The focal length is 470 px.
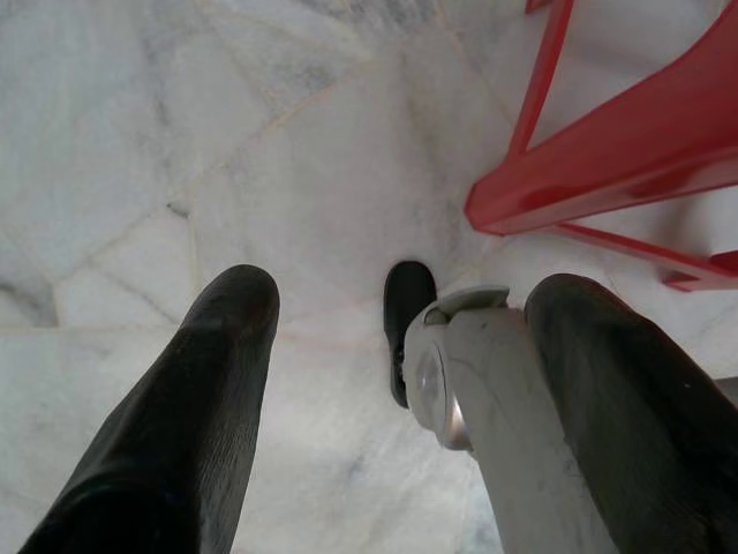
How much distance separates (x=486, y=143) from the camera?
0.619 m

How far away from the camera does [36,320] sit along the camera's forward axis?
0.640m

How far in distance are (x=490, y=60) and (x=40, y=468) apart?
0.839 m

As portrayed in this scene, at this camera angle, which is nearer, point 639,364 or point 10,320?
point 639,364

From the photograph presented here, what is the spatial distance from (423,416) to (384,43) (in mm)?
495

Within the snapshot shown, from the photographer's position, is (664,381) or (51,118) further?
(51,118)

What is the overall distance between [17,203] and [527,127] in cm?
68.2

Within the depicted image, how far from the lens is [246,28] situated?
1.997ft

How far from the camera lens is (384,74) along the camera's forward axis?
61.4 centimetres

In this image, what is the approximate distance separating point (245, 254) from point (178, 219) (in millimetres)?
101

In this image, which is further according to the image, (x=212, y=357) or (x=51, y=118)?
(x=51, y=118)

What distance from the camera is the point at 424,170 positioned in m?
0.622

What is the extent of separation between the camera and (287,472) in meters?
0.653

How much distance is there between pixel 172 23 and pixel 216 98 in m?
0.113

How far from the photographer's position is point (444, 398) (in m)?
0.260

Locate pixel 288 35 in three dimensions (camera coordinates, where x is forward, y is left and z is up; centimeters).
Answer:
(60.9, 11.3, 32.2)

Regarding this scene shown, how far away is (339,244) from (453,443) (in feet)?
1.328

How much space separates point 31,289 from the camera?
2.086 feet

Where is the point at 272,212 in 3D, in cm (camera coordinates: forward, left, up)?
(62.6, 13.7, 9.0)

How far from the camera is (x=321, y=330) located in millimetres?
636

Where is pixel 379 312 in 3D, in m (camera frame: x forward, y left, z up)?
(0.635, -0.008, -0.044)
